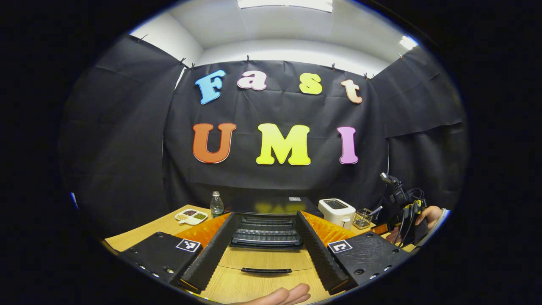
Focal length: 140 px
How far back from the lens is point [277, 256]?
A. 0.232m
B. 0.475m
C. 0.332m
C
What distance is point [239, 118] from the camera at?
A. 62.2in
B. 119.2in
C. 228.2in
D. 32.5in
D
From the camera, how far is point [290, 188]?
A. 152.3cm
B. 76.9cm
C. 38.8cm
B
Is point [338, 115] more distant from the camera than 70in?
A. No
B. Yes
A
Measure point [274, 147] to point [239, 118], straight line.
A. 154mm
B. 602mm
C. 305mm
C
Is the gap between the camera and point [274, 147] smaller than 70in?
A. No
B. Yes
B
